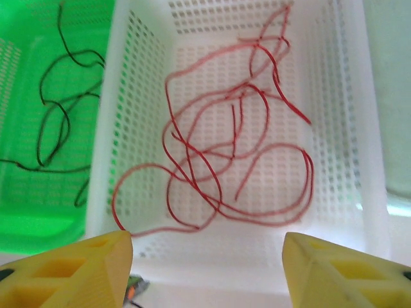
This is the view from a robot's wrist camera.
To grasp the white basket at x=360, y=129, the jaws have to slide right.
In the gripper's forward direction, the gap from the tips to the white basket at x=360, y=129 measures 13.7 centimeters.
